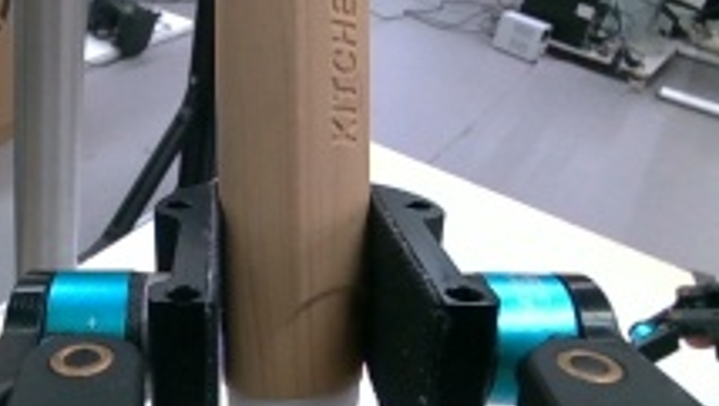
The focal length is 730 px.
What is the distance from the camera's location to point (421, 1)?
12.656 ft

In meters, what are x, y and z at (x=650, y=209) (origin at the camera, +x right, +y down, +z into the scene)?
(0.851, 0.021, 2.381)

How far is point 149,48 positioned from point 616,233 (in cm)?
166.6

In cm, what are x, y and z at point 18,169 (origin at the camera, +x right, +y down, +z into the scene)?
(-9.3, -0.9, 18.6)

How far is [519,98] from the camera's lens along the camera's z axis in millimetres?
2995

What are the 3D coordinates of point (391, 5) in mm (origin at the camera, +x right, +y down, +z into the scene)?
(142, -982, 3707)

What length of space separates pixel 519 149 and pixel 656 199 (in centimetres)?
43.3

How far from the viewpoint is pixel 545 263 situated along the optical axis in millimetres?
745

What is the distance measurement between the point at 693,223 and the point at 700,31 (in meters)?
1.974

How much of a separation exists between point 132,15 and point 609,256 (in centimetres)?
202.7

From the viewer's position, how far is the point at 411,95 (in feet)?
9.127

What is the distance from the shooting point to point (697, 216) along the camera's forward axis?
2.423m

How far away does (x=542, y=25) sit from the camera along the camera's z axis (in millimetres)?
3338

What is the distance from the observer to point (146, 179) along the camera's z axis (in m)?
1.587

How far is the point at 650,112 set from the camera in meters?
3.189

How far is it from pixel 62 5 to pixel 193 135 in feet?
4.766

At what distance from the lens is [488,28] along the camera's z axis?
367.7 centimetres
